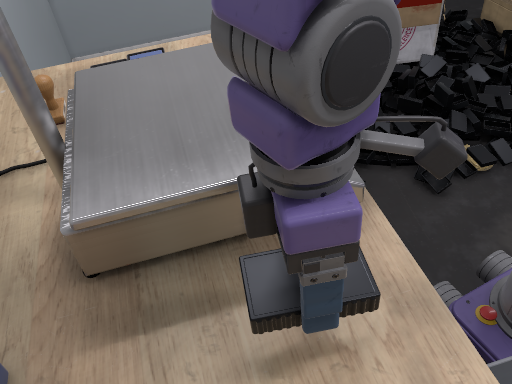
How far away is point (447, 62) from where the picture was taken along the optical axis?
2.379 meters

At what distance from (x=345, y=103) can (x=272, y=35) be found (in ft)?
0.166

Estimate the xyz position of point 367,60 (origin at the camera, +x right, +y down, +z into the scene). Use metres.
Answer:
(0.053, -0.062, 0.219)

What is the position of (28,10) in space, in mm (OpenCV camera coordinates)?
(-996, -795, 2026)

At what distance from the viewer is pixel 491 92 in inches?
84.96

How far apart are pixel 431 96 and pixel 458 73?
40.4 cm

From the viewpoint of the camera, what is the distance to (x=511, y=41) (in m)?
2.411

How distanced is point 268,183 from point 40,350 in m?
0.324

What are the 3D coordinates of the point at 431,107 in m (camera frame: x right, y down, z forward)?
(0.783, -0.377, 2.064)

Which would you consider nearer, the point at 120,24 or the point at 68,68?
the point at 68,68

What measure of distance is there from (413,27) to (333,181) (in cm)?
222.7

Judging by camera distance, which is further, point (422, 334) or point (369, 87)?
point (422, 334)

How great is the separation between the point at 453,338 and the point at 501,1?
2.613 metres

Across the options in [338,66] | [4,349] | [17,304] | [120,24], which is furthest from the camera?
[120,24]

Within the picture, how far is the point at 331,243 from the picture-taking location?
0.957 feet

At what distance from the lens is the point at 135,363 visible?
44.2 cm

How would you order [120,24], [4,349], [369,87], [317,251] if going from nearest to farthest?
[369,87], [317,251], [4,349], [120,24]

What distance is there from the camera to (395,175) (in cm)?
188.4

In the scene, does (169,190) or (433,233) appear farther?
(433,233)

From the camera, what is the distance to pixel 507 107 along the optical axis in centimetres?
204.3

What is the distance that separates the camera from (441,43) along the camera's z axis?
97.84 inches

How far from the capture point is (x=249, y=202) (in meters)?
0.303

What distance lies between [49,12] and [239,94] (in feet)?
8.568
